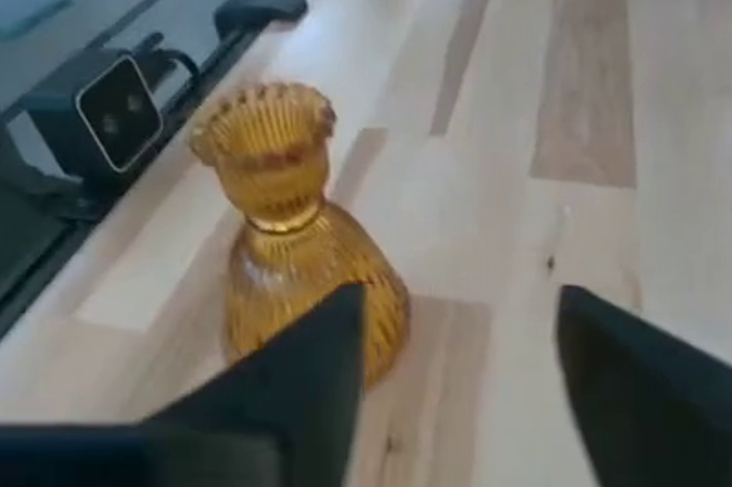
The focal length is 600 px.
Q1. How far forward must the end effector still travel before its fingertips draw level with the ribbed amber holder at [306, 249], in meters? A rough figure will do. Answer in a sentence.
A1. In the gripper's forward direction, the gap from the tips to the ribbed amber holder at [306, 249] measures 0.07 m.

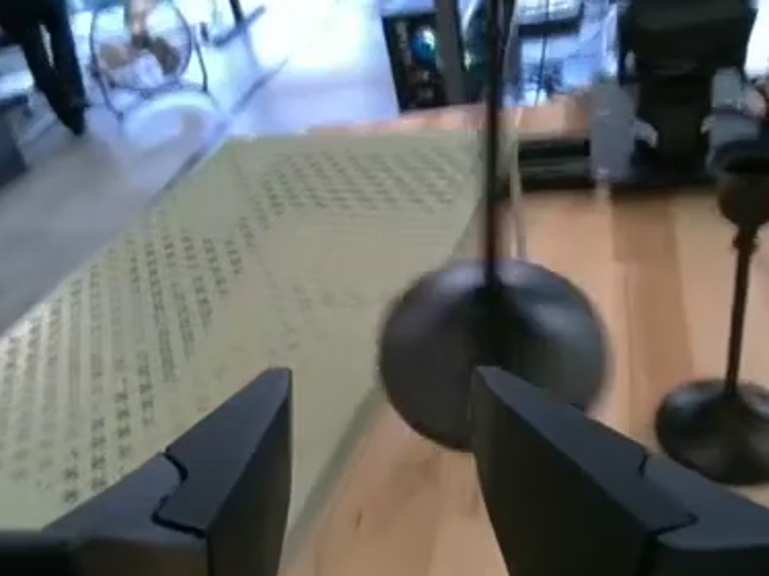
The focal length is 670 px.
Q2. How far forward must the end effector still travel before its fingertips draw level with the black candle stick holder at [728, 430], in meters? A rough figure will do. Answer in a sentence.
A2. In the gripper's forward direction, the gap from the tips to the black candle stick holder at [728, 430] measures 0.20 m.

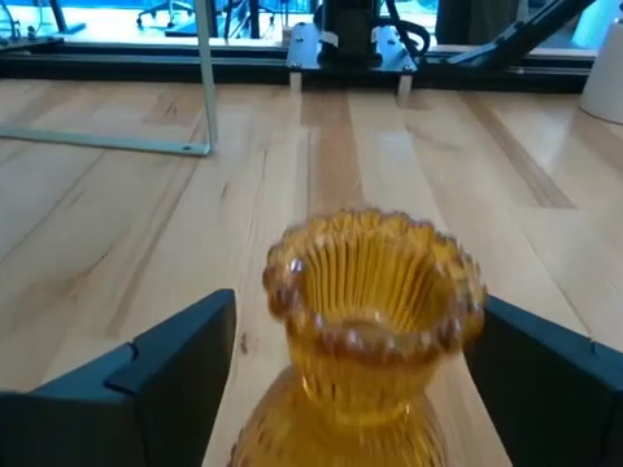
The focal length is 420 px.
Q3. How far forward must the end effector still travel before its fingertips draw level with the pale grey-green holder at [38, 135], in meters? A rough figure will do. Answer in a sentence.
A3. In the gripper's forward direction, the gap from the tips to the pale grey-green holder at [38, 135] measures 0.25 m.

